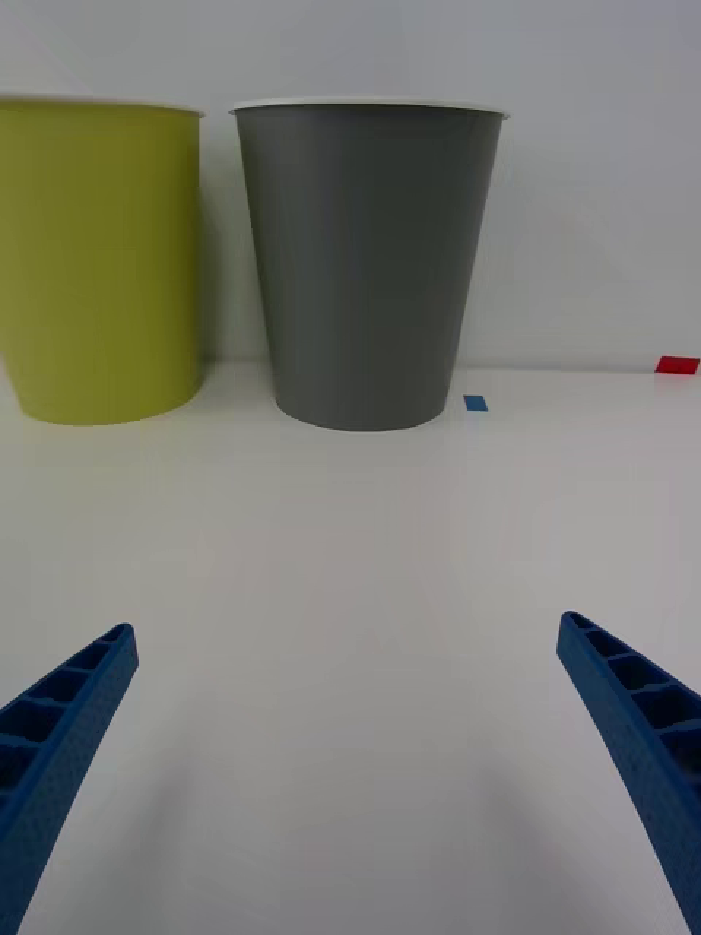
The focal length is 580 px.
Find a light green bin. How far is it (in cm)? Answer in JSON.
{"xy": [101, 263], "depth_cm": 40.8}
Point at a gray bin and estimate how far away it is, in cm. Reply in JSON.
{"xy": [367, 263], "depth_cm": 39.9}
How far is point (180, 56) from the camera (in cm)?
48.3
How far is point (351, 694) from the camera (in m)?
0.234
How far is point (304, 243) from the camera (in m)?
0.400
